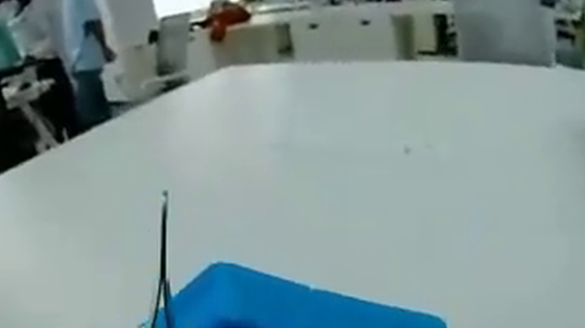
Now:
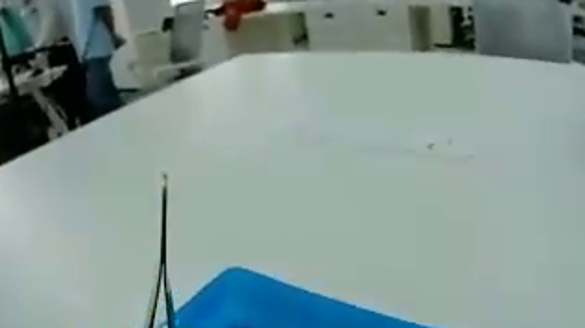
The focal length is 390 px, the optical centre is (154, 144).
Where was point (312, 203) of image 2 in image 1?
[293, 206]
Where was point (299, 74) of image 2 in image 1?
[286, 84]
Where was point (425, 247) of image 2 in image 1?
[399, 243]
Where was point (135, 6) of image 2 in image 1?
[121, 19]
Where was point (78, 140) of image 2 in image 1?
[71, 151]
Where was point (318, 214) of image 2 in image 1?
[298, 216]
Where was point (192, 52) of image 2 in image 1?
[178, 64]
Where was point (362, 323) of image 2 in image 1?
[335, 307]
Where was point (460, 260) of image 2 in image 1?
[432, 254]
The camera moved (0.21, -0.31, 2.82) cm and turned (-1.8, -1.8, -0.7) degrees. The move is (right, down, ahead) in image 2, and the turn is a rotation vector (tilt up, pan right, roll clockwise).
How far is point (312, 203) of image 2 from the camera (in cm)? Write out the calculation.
In image 1: (293, 206)
Lens distortion: too large to triangulate
Estimated depth ≈ 36.9 cm
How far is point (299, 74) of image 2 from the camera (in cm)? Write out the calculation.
In image 1: (286, 84)
Lens distortion: too large to triangulate
Estimated depth ≈ 83.1 cm
